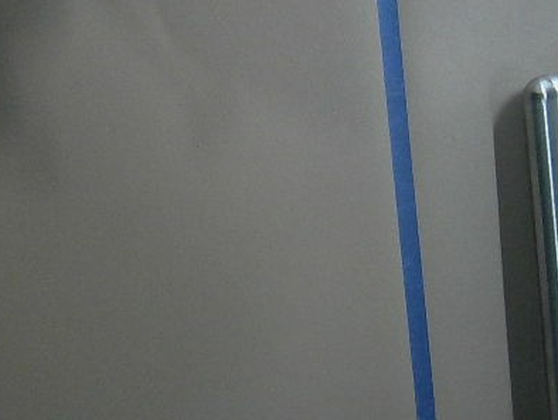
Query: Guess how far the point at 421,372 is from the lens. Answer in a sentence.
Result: The depth of the point at 421,372 is 0.345 m.
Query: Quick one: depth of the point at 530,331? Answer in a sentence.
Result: From the lens, the point at 530,331 is about 0.339 m away.
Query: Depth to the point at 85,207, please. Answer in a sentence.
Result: In this image, the depth of the point at 85,207 is roughly 0.341 m.
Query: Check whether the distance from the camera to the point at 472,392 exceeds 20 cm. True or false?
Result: True
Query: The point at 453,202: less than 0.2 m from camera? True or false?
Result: False
